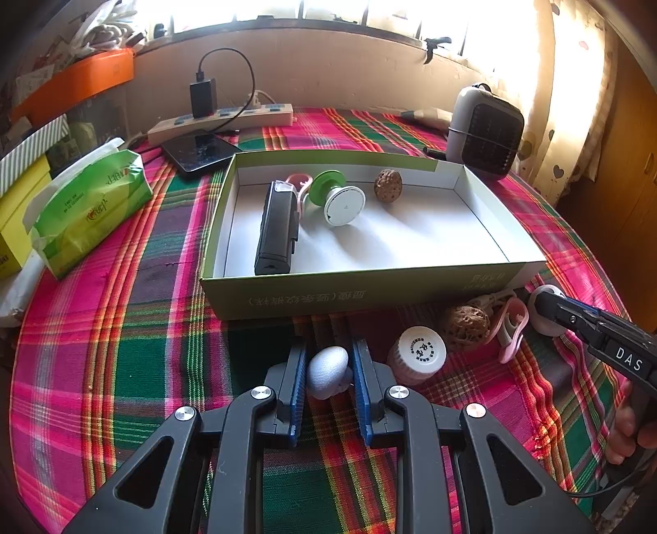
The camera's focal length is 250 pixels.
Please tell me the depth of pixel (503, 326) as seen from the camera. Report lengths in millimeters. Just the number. 132
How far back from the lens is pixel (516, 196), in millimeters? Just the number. 303
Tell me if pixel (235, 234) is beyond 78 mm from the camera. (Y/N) Y
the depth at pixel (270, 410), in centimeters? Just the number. 7.4
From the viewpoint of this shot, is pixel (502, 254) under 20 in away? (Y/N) Y
